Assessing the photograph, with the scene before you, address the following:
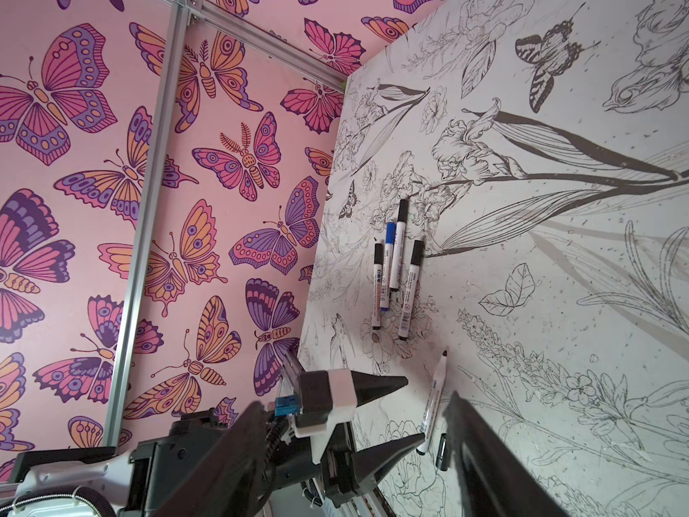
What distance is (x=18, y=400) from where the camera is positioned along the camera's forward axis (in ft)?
2.07

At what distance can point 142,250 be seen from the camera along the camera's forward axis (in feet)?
2.13

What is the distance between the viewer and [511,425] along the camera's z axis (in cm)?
28.1

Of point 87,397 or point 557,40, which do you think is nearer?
point 557,40

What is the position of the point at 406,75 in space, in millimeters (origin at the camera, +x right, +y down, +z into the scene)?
(112, -309, 512)

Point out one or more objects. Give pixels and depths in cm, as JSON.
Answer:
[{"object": "capped pens", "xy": [394, 268], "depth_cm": 45.4}]

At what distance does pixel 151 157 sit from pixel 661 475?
0.83 m

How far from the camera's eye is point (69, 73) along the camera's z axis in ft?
1.89

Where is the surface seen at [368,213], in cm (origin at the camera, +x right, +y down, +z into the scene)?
(4.8, -8.2, 56.4)

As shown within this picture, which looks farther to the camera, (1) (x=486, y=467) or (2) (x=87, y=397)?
(2) (x=87, y=397)

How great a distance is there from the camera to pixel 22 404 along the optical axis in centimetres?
63.4

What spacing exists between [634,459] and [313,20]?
76.8 centimetres

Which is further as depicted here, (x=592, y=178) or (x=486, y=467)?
(x=592, y=178)

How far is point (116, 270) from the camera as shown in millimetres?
661

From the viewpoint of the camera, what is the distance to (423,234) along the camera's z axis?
42.3 centimetres

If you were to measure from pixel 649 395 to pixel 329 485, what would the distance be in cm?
25.5

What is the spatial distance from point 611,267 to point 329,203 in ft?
1.92

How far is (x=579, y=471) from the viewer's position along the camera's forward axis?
0.755 feet
